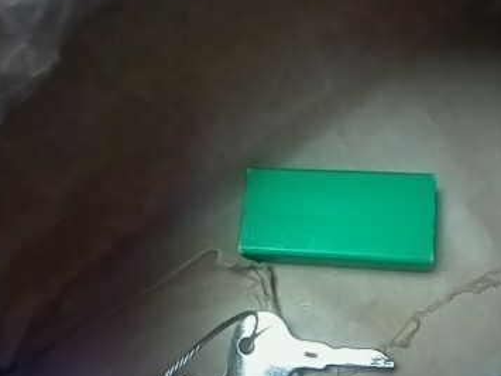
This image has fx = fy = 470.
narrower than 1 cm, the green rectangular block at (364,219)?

no

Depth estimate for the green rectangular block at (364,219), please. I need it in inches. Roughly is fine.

6 in

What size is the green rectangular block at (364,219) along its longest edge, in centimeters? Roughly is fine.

6 cm

